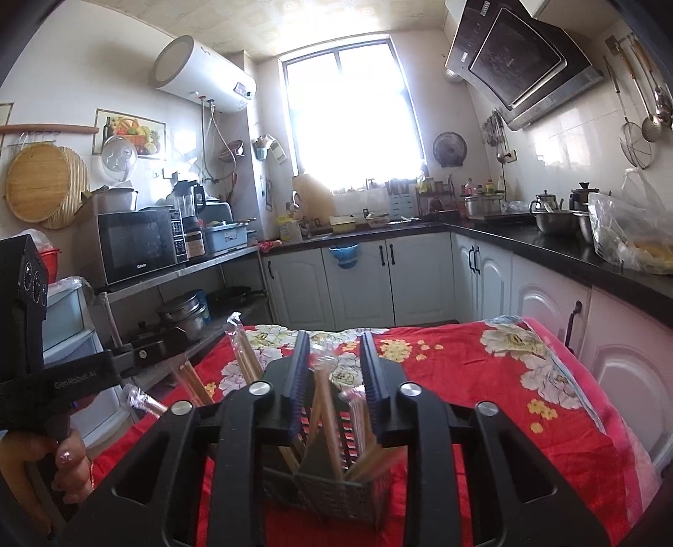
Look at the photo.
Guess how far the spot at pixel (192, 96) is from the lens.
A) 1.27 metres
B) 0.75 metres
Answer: A
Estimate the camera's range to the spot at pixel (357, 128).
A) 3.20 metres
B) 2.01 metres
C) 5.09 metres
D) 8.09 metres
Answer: B
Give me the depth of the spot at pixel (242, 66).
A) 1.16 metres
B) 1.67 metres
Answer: B
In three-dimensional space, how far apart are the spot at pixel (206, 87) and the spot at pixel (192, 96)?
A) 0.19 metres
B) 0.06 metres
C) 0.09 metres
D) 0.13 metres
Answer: D
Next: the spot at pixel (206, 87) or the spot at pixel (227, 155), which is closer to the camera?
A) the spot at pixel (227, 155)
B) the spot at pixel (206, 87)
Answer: B
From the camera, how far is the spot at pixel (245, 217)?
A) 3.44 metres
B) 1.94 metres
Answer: B
